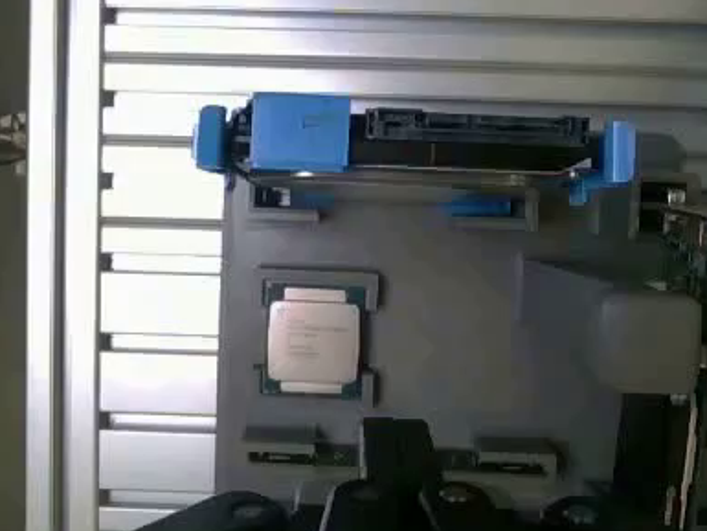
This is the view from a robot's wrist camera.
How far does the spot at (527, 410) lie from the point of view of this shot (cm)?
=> 35.3
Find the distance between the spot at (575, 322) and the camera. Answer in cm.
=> 24.8
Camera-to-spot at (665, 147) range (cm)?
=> 34.6
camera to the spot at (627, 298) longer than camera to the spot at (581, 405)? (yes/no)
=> no
